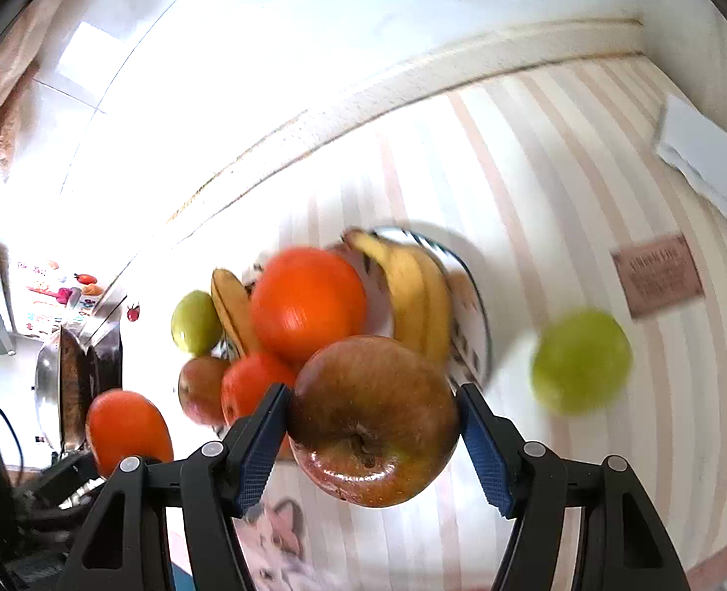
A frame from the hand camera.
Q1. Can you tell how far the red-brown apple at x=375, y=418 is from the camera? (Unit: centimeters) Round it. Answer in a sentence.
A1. The camera is 8 cm from the red-brown apple at x=375, y=418.

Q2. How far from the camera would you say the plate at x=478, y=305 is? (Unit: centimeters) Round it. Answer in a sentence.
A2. I'd estimate 17 cm.

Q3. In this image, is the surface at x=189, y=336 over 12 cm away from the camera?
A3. yes

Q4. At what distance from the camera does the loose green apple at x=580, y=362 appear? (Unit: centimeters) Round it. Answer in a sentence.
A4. That's 12 cm.

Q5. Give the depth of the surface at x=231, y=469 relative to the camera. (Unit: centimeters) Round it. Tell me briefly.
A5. Somewhere near 6 cm.

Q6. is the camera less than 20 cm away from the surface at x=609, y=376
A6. yes

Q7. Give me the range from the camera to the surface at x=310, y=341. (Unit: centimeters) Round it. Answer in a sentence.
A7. It's 17 cm away.

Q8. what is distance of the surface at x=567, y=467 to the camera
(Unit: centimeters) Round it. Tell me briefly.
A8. Looks like 6 cm.

